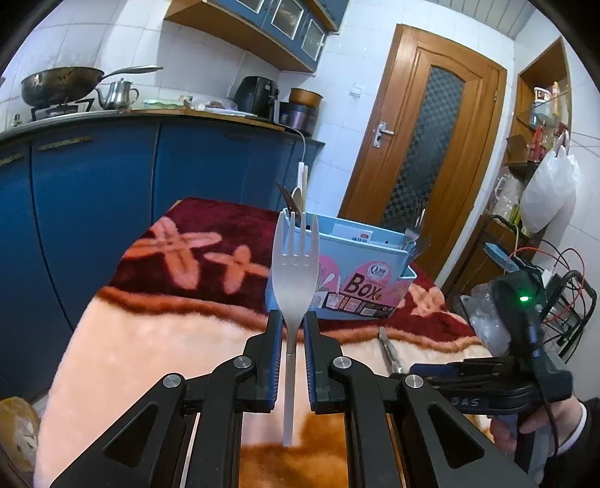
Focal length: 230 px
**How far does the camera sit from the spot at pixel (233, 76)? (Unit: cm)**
108.0cm.

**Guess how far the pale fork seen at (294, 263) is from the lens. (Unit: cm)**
I'd estimate 11.9cm.

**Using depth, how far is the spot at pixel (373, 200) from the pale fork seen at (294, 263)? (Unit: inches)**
They're about 57.5in apart.

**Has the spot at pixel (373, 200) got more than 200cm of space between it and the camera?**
No

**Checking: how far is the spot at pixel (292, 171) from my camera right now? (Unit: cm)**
The camera is 134.6cm from the spot at pixel (292, 171).

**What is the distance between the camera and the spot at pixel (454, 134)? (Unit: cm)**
About 106.3cm from the camera.

